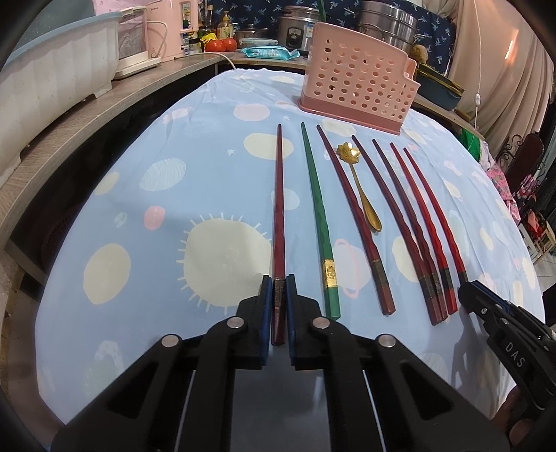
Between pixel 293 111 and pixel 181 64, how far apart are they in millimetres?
362

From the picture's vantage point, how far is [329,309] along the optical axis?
0.389ft

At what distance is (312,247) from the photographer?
0.147 meters

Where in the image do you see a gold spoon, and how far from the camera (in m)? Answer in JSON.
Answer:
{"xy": [361, 187], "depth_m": 0.193}

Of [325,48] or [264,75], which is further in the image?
[264,75]

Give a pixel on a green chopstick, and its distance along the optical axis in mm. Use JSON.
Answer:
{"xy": [318, 216], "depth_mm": 163}

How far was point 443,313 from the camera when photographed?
116 mm

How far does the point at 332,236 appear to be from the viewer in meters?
0.154

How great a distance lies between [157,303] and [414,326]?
6.66 inches

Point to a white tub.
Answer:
[52, 76]

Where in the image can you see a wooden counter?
[87, 121]

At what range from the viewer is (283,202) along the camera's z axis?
0.168 meters

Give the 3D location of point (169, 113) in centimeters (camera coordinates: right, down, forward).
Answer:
(-16.3, -16.8, 25.8)

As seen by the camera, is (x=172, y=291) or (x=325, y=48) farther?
(x=325, y=48)

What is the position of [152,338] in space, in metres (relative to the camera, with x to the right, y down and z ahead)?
(-0.072, 0.065, 0.095)

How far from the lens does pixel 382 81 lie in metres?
0.237

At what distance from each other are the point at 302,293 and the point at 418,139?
366 millimetres

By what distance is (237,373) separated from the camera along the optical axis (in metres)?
0.092

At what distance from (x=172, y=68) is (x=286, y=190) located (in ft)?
1.446

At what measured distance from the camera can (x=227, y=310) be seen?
11.3 cm

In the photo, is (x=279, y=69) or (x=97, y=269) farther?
(x=279, y=69)

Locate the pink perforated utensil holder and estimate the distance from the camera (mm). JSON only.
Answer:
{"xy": [358, 90], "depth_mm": 254}
